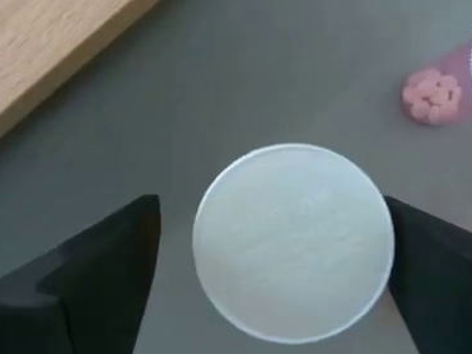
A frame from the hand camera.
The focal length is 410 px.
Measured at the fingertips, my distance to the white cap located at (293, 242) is 0.8 inches.
